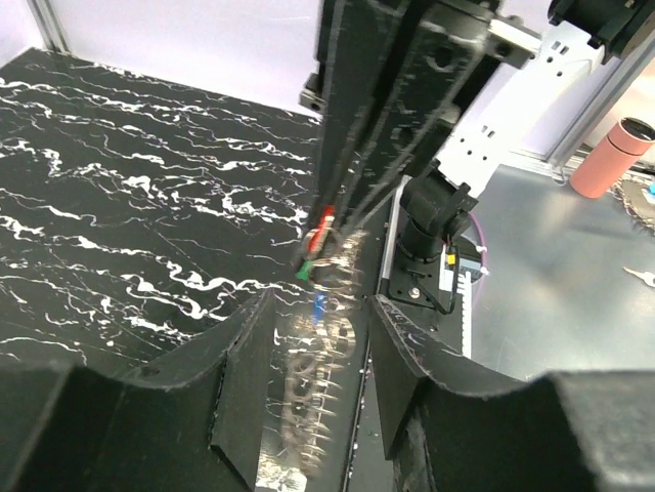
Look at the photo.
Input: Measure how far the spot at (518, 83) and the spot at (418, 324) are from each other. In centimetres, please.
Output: 30.7
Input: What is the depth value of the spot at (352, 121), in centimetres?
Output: 15.7
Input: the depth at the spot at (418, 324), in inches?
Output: 20.7
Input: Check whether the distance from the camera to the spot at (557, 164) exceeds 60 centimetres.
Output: yes
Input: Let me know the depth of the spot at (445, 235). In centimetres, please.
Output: 49.8
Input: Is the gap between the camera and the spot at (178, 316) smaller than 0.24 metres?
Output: no
